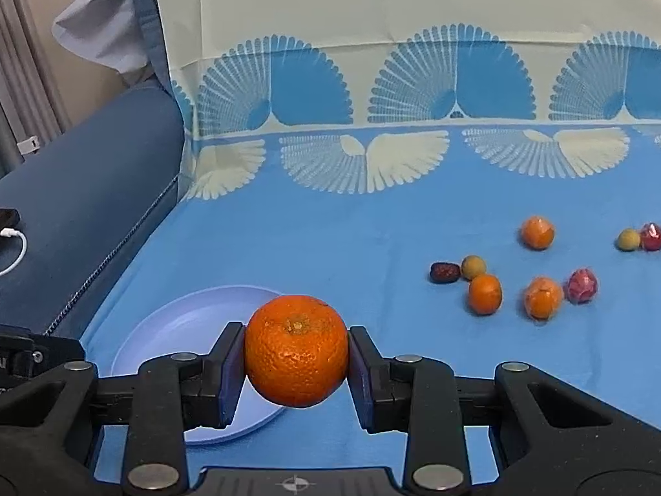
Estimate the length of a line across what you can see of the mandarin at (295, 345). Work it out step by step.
Actual size ≈ 3.1 cm
Opposite edges: (295, 295), (295, 407)
Apparent size = 407 - 295 = 112 px
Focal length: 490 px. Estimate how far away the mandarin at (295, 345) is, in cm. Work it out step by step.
Depth = focal length * actual size / apparent size = 490 * 3.1 / 112 = 13.6 cm
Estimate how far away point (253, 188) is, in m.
0.76
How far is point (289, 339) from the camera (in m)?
0.12
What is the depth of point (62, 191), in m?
0.56
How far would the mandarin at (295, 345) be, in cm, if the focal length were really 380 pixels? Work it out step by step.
Depth = focal length * actual size / apparent size = 380 * 3.1 / 112 = 10.5 cm
